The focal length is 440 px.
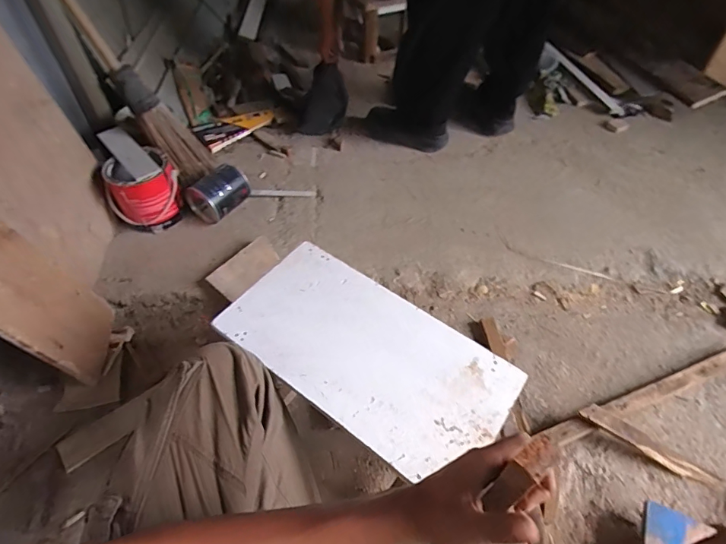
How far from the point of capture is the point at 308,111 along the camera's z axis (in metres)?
1.337

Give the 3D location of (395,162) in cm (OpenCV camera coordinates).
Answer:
(9.9, -33.4, 132.7)

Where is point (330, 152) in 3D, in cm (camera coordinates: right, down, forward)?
(-10.0, -36.7, 133.5)

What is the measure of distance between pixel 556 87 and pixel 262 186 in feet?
3.544

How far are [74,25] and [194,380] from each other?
1077mm

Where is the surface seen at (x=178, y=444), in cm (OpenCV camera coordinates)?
(-20.7, 19.3, 48.7)

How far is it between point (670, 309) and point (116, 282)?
1.293 metres

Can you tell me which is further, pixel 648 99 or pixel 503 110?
pixel 648 99

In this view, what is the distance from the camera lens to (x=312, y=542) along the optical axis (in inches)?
14.34

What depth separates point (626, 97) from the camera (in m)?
1.489

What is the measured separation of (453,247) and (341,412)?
0.611 meters

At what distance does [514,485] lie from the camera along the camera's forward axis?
31.3cm

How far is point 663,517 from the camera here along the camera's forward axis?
0.702m

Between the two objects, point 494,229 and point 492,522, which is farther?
point 494,229

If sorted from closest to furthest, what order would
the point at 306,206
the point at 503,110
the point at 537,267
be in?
the point at 537,267
the point at 306,206
the point at 503,110

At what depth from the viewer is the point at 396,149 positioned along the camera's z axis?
136.1 centimetres

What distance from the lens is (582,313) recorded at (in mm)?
1004

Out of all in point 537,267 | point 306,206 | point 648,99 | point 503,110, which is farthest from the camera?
point 648,99

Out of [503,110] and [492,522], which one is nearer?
[492,522]

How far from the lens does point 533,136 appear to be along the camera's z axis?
1.382 m

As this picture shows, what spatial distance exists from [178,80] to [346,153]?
0.605 meters

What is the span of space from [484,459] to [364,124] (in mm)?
1214

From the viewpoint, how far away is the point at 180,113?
131.5 centimetres
